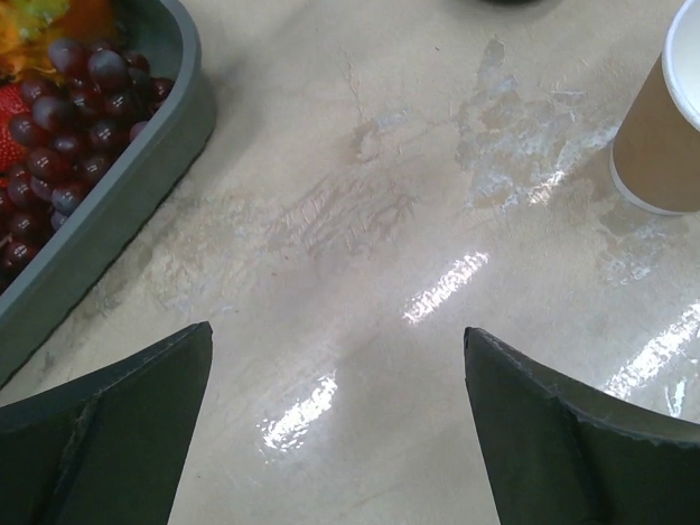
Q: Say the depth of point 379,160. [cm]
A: About 27.7 cm from the camera.
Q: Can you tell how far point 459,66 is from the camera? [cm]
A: Depth: 28.1 cm.
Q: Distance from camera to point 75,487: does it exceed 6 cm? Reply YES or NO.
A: YES
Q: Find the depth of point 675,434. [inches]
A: I'd say 2.4 in.
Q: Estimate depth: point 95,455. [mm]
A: It's 82 mm away.
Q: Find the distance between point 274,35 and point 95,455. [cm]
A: That's roughly 30.7 cm.
